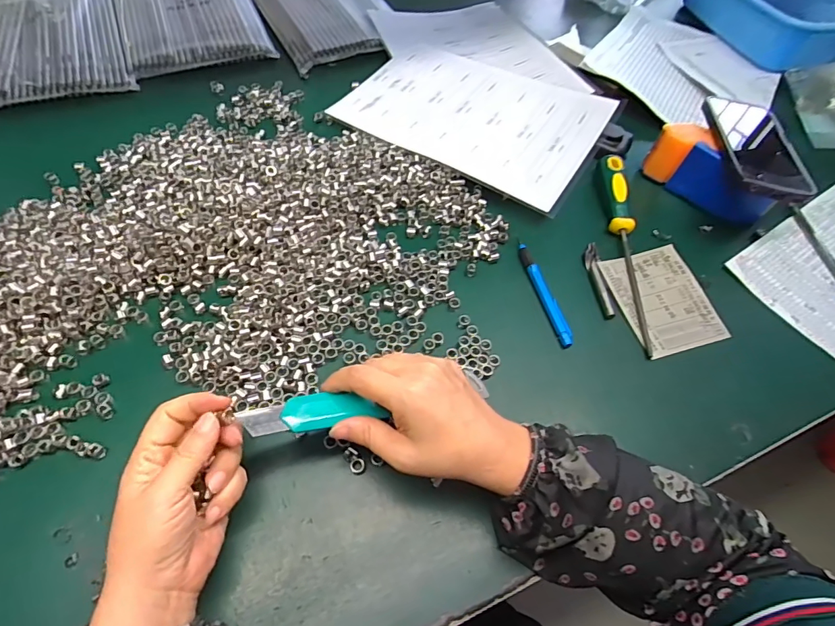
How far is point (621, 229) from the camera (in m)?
0.45
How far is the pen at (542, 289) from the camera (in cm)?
43.2
